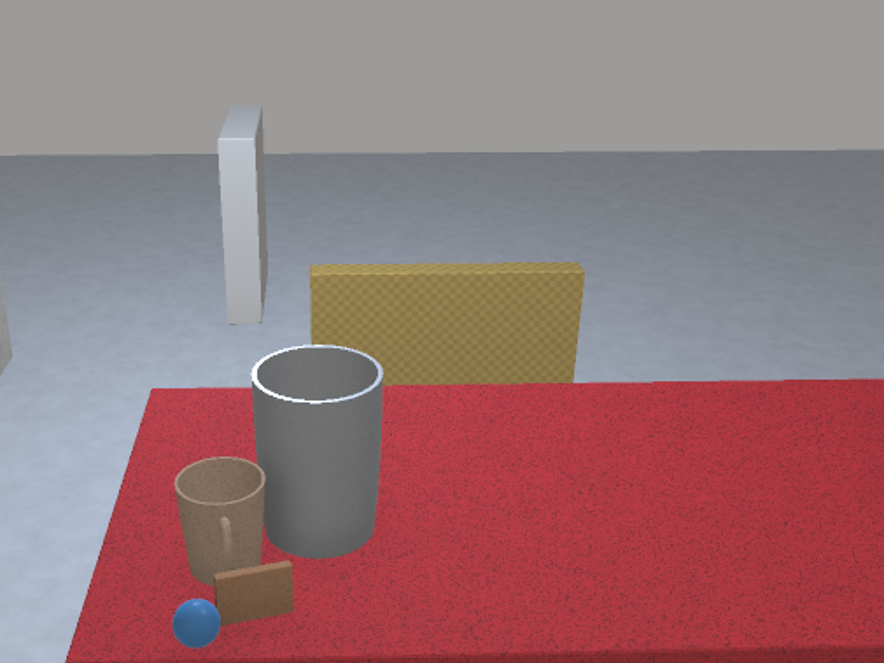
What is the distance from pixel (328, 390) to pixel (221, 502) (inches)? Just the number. 6.4
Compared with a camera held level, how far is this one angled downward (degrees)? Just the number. 24
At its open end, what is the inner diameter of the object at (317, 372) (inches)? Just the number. 4.7
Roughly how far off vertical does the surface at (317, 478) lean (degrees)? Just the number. 2
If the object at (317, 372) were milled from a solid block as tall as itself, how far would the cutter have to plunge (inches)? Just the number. 7.0
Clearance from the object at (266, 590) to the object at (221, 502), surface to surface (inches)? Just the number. 0.3
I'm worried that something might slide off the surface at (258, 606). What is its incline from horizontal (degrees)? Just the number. 90
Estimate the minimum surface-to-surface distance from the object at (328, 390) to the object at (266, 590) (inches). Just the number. 2.8
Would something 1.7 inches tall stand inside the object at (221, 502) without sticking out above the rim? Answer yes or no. Yes.
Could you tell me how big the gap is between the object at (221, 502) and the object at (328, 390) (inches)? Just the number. 0.3
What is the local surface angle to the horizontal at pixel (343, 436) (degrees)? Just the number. 90
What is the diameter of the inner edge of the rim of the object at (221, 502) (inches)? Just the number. 3.2
